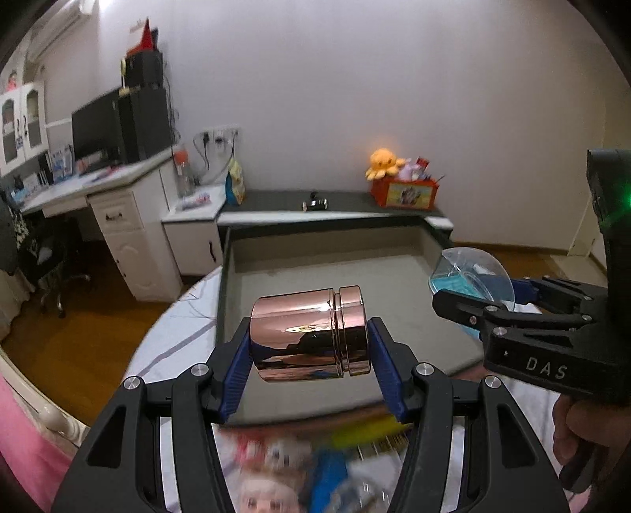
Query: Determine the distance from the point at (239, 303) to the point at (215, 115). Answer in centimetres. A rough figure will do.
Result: 123 centimetres.
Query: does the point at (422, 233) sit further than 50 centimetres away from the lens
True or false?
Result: False.
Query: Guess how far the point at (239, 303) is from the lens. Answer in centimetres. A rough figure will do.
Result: 26 centimetres.
